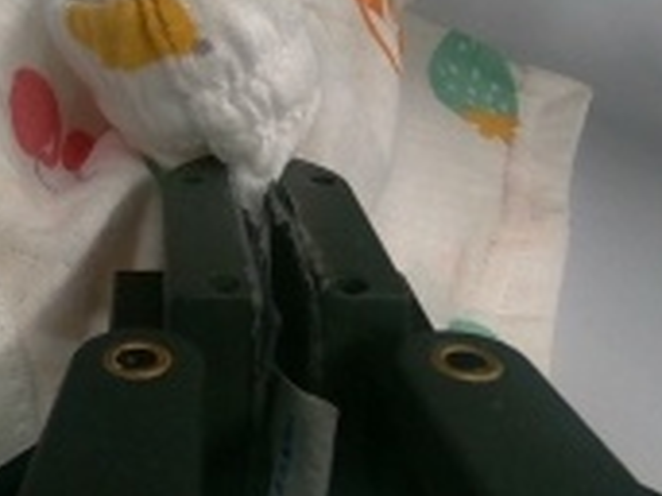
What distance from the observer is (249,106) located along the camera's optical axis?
94 mm

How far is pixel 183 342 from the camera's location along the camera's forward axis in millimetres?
70

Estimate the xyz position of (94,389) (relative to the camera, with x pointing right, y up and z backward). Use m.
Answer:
(-0.018, -0.011, -0.064)

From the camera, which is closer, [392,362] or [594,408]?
[392,362]

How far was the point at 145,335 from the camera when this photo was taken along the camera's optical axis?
7.1cm

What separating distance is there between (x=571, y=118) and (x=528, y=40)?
0.113 feet

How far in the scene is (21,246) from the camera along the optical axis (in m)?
0.082

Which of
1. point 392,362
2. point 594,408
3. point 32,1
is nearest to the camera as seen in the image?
point 392,362

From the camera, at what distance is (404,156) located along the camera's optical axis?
0.605 feet

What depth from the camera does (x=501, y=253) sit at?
18.2cm

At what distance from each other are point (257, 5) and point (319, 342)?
0.135 ft

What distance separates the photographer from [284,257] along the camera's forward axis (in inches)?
3.44

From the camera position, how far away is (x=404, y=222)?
0.564 feet

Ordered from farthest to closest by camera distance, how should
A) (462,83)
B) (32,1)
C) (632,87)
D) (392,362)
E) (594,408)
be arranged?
(632,87) → (462,83) → (594,408) → (32,1) → (392,362)

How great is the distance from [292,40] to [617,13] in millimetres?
207

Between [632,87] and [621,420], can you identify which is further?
[632,87]

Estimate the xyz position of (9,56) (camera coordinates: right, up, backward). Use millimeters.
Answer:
(-38, 23, -93)

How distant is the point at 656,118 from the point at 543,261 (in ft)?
0.281

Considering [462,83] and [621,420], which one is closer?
[621,420]

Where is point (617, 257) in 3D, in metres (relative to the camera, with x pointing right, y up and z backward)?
(0.062, -0.001, -0.202)

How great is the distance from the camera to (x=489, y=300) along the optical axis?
172 mm

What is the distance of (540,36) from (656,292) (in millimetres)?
82
